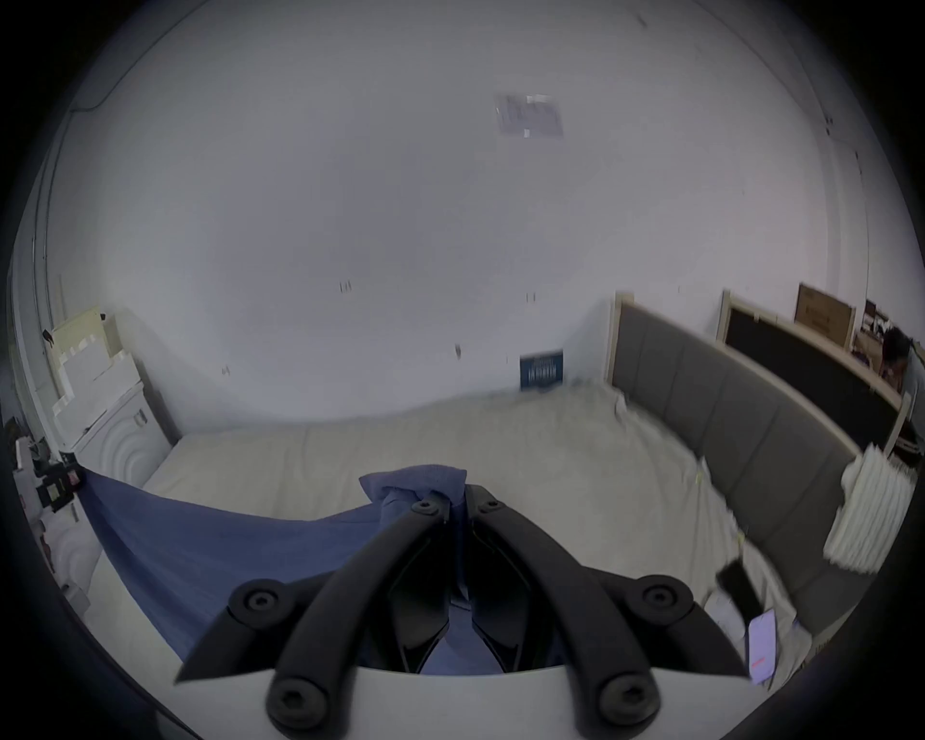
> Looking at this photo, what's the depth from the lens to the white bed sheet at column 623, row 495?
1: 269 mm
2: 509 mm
2
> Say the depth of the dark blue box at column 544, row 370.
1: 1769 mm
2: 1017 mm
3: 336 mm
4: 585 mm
2
